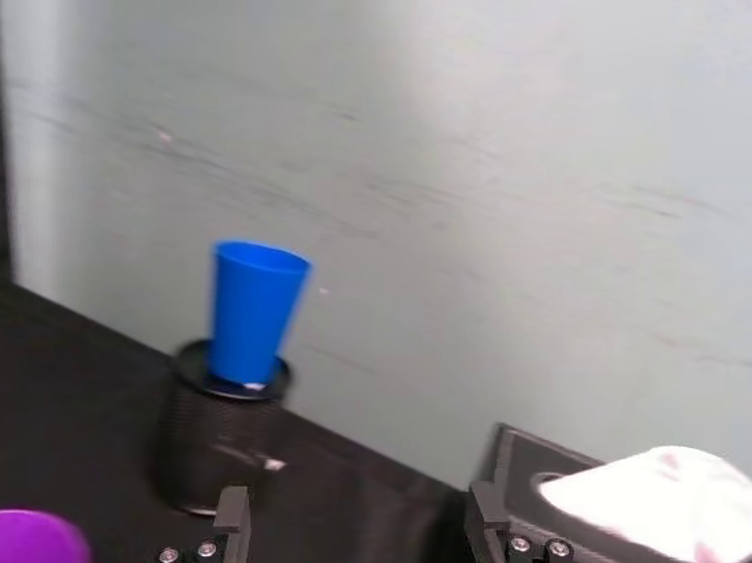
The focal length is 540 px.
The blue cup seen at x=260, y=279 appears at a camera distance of 319 mm.
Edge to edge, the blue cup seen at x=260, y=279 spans 48 mm.
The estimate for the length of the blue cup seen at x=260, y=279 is 95 mm.
